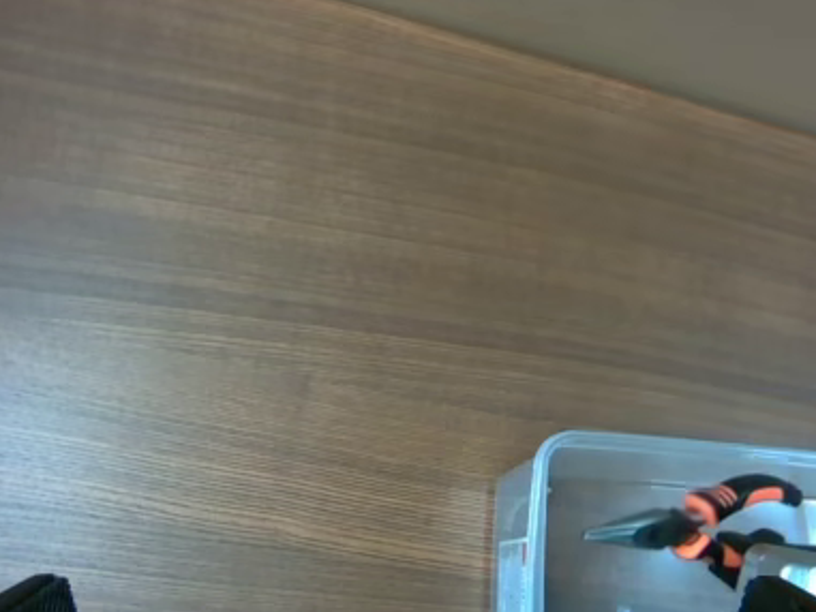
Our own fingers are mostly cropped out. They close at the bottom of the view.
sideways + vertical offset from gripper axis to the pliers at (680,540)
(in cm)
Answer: right 15 centimeters, down 18 centimeters
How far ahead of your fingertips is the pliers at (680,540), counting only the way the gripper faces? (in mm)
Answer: 231 millimeters
